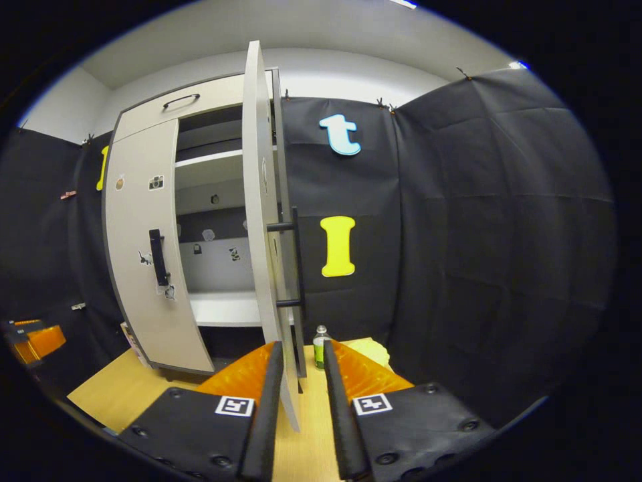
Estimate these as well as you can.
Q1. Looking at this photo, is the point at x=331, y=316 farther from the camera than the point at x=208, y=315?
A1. Yes

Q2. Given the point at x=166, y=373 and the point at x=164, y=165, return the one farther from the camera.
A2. The point at x=166, y=373

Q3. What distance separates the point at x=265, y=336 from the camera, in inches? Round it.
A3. 8 inches

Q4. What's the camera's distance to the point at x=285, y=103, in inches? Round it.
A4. 31 inches

